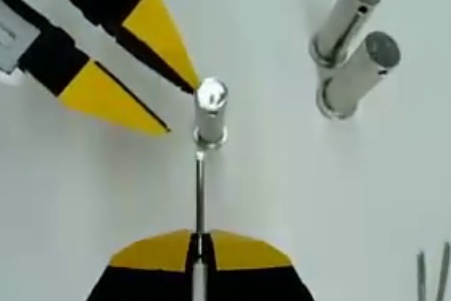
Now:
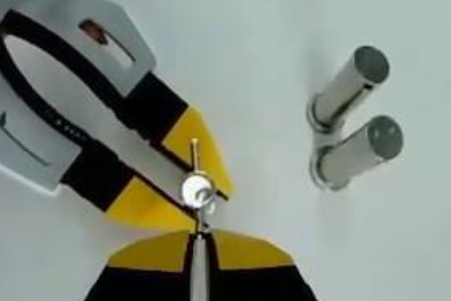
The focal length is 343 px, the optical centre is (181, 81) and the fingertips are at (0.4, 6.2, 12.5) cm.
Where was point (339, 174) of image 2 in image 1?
[344, 98]
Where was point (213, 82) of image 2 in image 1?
[215, 18]
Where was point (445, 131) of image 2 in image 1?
[442, 66]
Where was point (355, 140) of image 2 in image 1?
[356, 57]
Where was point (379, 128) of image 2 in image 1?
[377, 42]
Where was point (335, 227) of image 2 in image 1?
[343, 154]
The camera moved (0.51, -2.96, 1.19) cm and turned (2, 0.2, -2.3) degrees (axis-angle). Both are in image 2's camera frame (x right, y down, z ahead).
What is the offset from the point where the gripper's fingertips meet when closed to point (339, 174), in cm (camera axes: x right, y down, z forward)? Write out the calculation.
In image 1: (344, 98)
Lens distortion: too large to triangulate
Estimated depth ≈ 15.7 cm
Right of the camera ≈ 8.0 cm
Down from the camera ≈ 4.7 cm
Offset = (right, down, depth) - fingertips = (8.0, 4.7, 15.7) - (0.4, 6.2, 12.5) = (7.6, -1.5, 3.2) cm
Between the fingers? no
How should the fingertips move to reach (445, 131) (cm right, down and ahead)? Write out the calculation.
In image 1: (442, 66)
Lens distortion: too large to triangulate
Estimated depth ≈ 18.6 cm
Right of the camera ≈ 18.5 cm
Down from the camera ≈ 3.5 cm
Offset = (right, down, depth) - fingertips = (18.5, 3.5, 18.6) - (0.4, 6.2, 12.5) = (18.1, -2.7, 6.1) cm
Between the fingers? no
